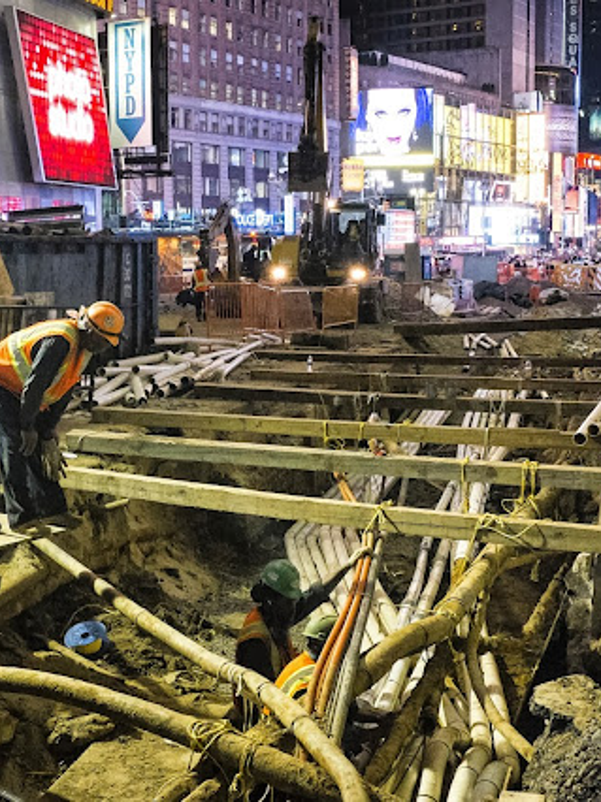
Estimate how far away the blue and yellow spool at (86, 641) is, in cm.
842.2
